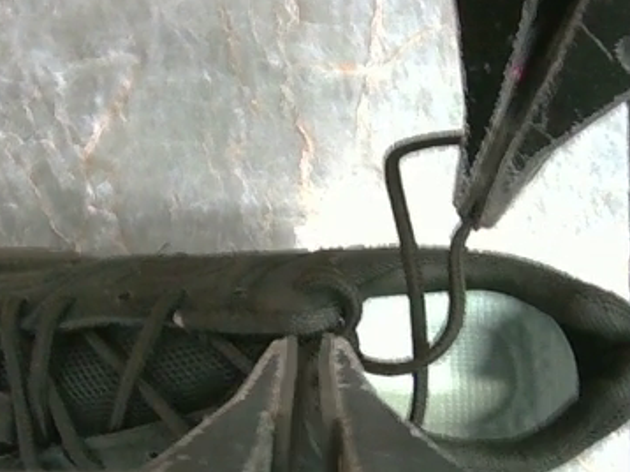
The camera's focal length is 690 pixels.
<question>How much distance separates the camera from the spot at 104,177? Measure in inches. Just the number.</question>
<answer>10.6</answer>
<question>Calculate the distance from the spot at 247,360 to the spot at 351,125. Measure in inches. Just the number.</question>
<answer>7.7</answer>
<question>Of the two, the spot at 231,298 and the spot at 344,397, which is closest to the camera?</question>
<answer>spot at 344,397</answer>
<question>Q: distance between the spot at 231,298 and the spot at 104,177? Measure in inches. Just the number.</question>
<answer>4.9</answer>
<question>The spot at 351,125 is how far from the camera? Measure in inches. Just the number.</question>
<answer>11.9</answer>
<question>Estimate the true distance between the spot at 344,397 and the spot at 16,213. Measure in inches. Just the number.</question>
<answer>7.6</answer>
